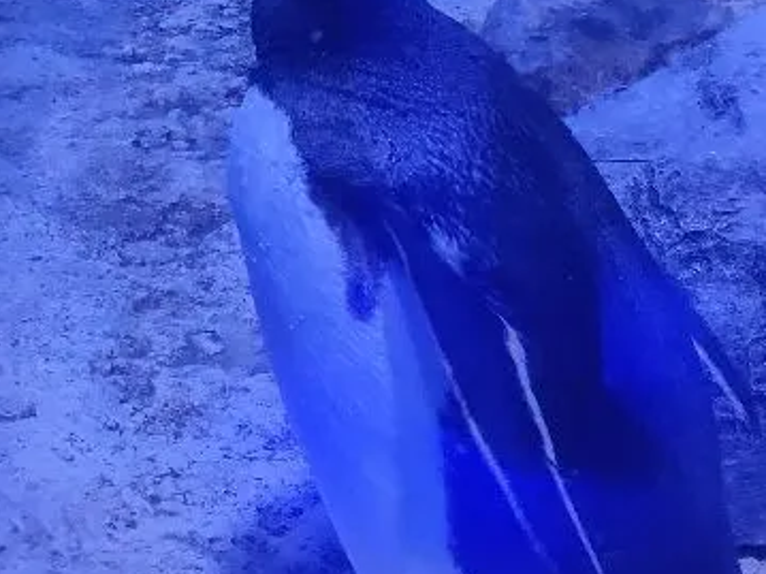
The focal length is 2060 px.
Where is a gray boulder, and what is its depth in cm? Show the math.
Location: (596, 30)
Opposite edges: (491, 45), (724, 13)
Apparent size = √((724 - 491)² + (45 - 13)²) = 235 px
Real size ≈ 25.2 cm
Depth = focal length · real size / apparent size = 2060 · 25.2 / 235 = 220.9 cm
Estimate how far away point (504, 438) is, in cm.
129.0
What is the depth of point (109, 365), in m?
1.804
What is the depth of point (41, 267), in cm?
195.5
